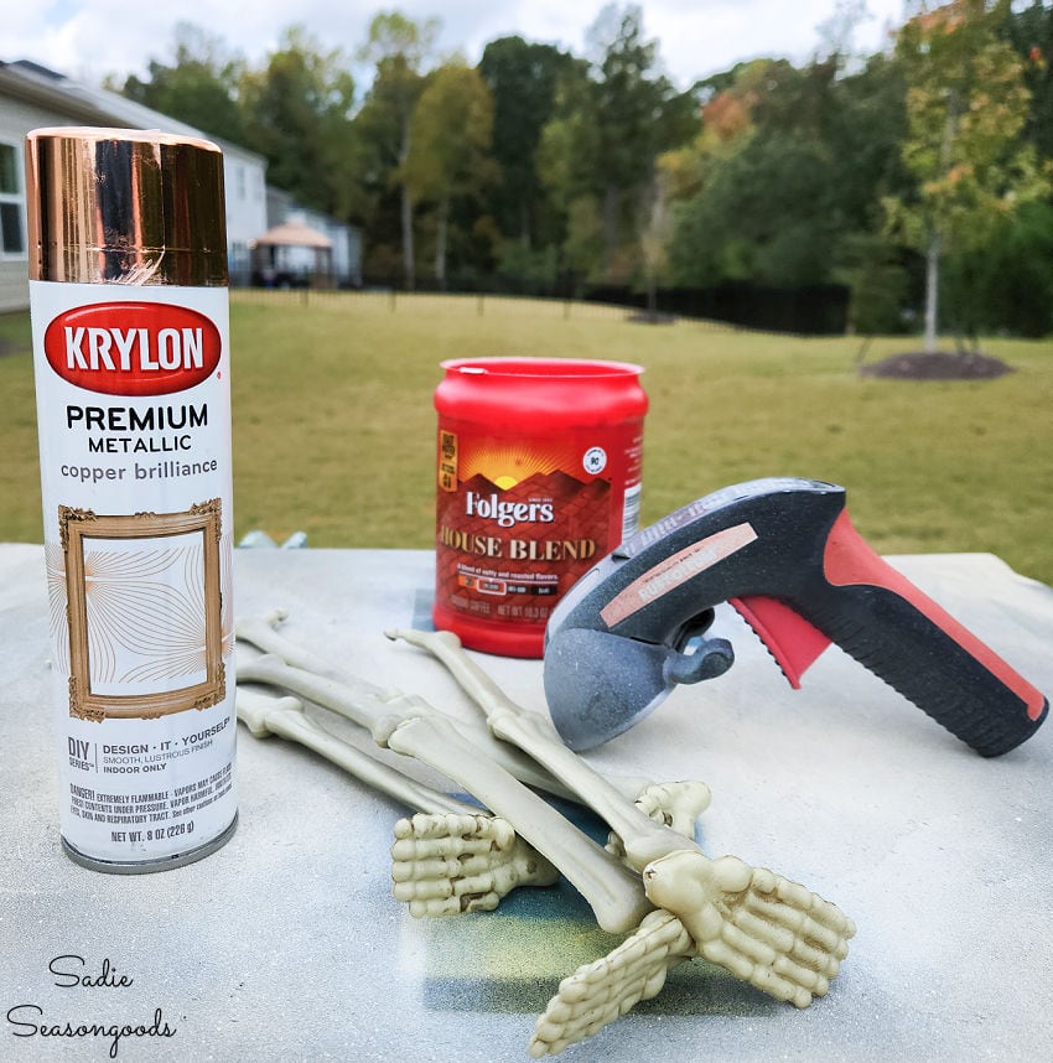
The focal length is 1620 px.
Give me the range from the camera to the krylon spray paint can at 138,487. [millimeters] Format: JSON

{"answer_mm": 445}

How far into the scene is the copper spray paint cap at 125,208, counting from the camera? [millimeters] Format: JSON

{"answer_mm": 424}

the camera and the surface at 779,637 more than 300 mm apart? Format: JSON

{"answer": true}

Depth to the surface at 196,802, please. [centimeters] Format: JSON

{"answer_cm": 47.8}

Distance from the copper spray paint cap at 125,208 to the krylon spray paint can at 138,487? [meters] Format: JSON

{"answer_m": 0.075}

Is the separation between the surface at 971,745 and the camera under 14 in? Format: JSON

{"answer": false}

